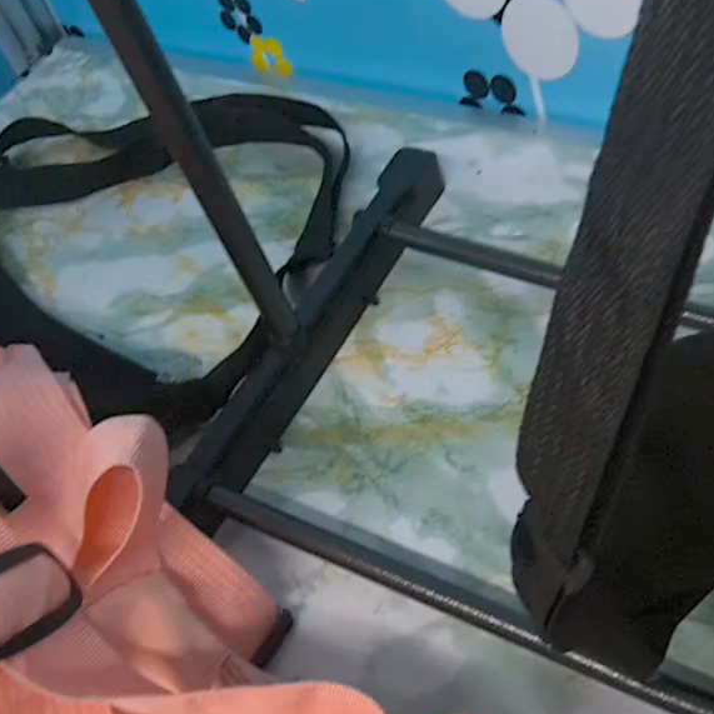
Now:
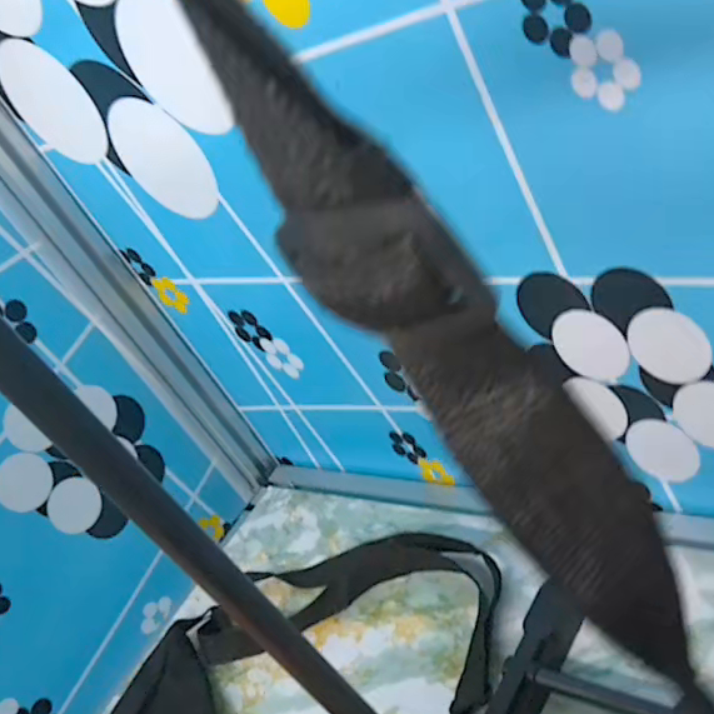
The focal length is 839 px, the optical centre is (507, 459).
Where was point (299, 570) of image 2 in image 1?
[99, 131]
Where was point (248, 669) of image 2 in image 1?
[33, 221]
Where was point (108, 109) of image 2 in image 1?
out of view
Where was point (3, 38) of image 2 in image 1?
out of view
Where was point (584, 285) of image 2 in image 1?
out of view
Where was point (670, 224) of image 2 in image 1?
out of view
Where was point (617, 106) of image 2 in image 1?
out of view
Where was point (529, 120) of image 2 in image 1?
out of view
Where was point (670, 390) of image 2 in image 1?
out of view
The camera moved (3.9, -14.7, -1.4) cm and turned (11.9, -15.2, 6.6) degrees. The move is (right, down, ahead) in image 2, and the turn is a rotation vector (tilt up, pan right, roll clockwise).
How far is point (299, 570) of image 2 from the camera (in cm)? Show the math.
In image 1: (99, 131)
Lens distortion: small, but non-square pixels can throw off triangulation
Depth by eye ~ 70.8 cm
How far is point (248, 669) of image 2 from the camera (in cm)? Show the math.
In image 1: (33, 221)
Lens distortion: small, but non-square pixels can throw off triangulation
Depth by eye ~ 64.9 cm
